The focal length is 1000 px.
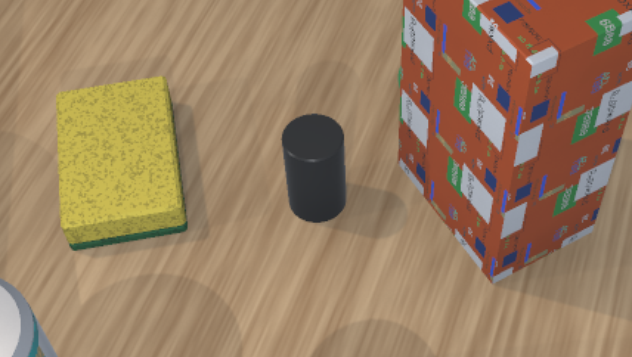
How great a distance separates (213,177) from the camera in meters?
0.598

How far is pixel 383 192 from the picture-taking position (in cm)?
58.5

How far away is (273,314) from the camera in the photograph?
0.539 meters

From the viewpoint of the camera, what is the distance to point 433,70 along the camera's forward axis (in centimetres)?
49.6

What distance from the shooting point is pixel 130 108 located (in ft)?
1.971

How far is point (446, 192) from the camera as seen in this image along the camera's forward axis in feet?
1.795

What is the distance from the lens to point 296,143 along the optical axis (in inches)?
21.10

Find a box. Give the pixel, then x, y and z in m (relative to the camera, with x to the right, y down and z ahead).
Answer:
(516, 75), at (0.085, -0.043, 0.423)

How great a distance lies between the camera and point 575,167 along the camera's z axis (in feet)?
1.616
